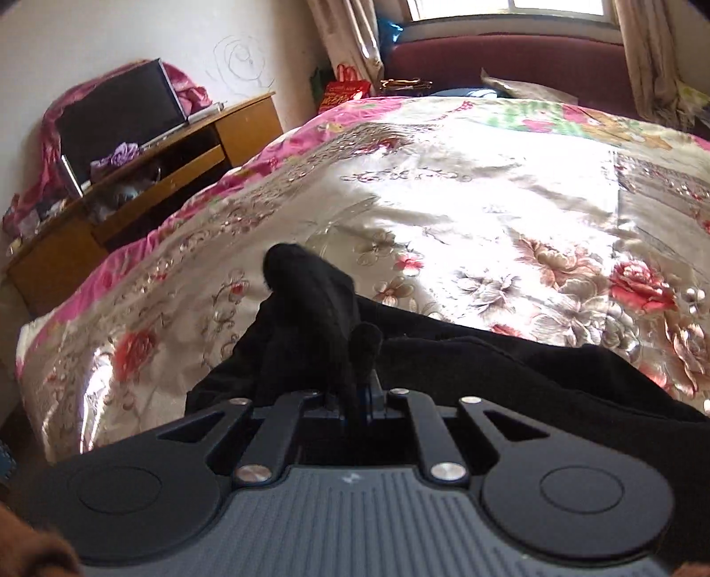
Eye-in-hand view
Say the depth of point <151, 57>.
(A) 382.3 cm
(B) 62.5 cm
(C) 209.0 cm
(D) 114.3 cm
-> D
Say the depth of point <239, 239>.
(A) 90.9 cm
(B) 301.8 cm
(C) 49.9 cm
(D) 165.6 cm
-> C
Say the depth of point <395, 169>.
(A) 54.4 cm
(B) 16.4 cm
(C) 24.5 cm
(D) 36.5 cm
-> A
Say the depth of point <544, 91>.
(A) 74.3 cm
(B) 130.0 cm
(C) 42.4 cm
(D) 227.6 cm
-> B
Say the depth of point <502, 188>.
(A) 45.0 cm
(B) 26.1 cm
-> A
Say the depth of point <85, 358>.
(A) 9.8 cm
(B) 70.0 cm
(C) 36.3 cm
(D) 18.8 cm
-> C
